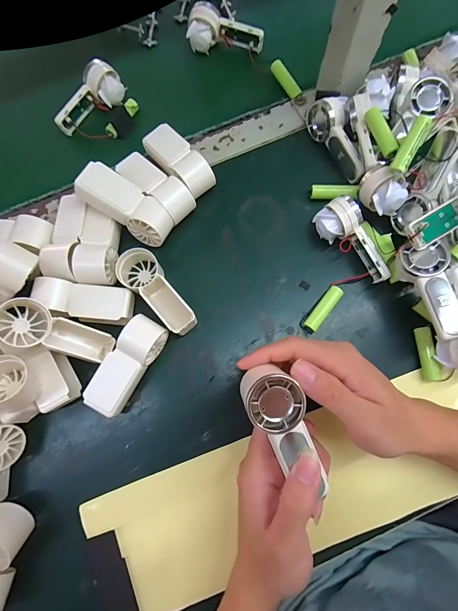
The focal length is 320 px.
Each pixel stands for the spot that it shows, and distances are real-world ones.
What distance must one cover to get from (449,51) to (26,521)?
616 millimetres

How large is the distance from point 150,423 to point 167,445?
0.085ft

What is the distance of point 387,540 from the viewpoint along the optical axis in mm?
328

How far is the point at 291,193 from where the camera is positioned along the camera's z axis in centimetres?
34.9

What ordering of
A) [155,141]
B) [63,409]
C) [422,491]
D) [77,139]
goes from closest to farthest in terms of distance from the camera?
[422,491] → [63,409] → [155,141] → [77,139]

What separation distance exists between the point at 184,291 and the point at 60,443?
187mm

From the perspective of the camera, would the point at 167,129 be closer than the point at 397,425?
No

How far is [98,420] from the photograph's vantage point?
0.302 metres

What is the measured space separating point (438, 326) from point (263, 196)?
211 millimetres

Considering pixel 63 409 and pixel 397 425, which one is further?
pixel 63 409

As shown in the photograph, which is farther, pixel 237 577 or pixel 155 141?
pixel 155 141

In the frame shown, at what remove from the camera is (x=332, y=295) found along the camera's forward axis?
1.019 feet

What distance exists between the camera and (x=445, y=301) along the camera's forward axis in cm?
26.3

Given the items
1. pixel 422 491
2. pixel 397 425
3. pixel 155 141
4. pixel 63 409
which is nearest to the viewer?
pixel 397 425

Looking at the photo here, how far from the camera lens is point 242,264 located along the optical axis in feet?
1.096

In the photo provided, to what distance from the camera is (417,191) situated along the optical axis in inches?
11.71

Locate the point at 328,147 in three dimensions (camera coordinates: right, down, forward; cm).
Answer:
(10.9, -17.4, 35.0)

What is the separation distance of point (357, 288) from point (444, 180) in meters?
0.121

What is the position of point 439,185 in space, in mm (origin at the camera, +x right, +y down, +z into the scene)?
(194, -110, 291)

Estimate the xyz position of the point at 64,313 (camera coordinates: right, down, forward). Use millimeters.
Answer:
(-152, 8, 294)

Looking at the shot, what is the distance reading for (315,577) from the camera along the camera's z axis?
0.335 m

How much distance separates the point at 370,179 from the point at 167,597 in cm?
41.4

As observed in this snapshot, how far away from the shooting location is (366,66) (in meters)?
0.333
